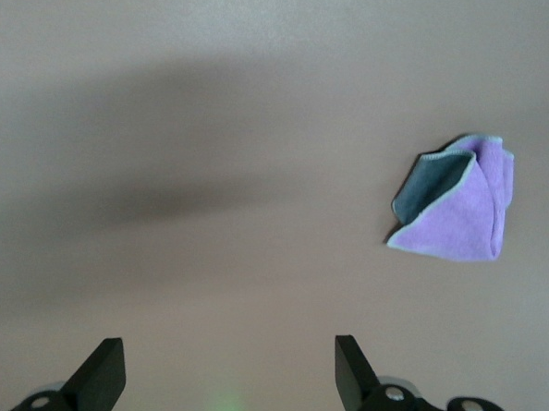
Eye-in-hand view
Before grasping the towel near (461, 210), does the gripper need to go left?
no

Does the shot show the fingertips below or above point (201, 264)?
In the shot, the fingertips are below point (201, 264).

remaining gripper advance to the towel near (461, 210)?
Moving straight along its axis, the tool tip reaches the level of the towel near (461, 210) after 9 inches.

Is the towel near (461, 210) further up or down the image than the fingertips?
In the image, the towel near (461, 210) appears further up.

